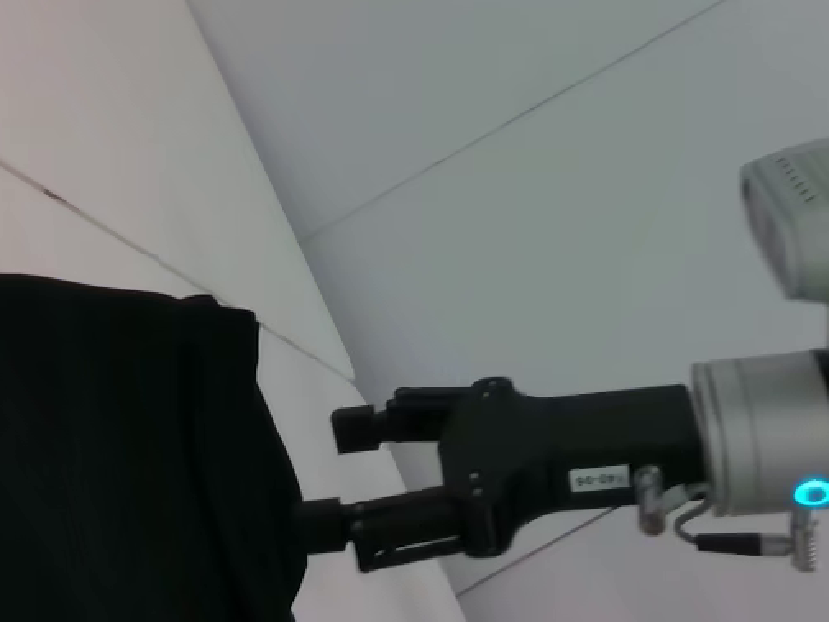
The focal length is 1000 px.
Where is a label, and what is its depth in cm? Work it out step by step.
Location: (599, 478)
Opposite edges: (570, 482), (629, 476)
Span in the image = √((629 − 570)² + (482 − 476)²) = 59 px
Physical span ≈ 2.4 cm
Distance = focal length × physical span ÷ span in the image = 1000 × 2.4 ÷ 59 = 40.7 cm
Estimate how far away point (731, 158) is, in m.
0.896
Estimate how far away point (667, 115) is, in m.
0.921
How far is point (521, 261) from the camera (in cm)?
91.3
